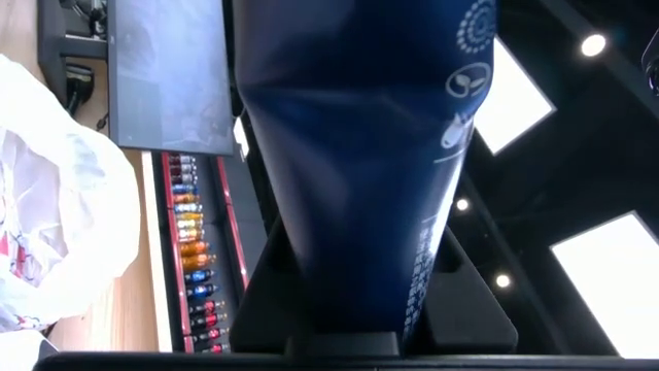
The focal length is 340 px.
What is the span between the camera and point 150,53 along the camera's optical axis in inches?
31.60

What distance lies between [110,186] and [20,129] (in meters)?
0.150

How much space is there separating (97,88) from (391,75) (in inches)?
41.40

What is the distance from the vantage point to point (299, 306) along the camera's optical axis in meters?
0.073

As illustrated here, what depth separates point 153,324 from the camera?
64.4cm

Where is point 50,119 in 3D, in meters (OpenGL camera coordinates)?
(-0.354, 0.083, -0.431)

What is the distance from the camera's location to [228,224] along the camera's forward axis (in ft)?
7.970

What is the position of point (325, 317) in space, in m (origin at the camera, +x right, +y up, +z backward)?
(-0.001, -0.027, -0.068)

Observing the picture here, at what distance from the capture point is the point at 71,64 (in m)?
0.829

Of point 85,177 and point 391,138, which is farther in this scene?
point 85,177

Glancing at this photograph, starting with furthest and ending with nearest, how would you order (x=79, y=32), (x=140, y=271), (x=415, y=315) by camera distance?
(x=79, y=32) → (x=140, y=271) → (x=415, y=315)

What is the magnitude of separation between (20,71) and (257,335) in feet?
1.469

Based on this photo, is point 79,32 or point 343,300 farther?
point 79,32

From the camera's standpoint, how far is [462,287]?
76mm

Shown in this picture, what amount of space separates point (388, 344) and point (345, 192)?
0.033 meters

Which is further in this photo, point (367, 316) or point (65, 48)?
point (65, 48)

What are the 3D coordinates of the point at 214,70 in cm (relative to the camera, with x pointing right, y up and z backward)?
(-29.9, 29.7, -88.6)

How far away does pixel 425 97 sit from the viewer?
46 mm

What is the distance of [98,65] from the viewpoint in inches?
33.36

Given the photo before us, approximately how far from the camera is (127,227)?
0.552 meters

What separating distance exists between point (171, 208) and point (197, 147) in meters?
1.636

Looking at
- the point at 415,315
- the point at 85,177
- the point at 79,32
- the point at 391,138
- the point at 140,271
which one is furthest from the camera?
the point at 79,32

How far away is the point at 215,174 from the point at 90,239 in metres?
2.147
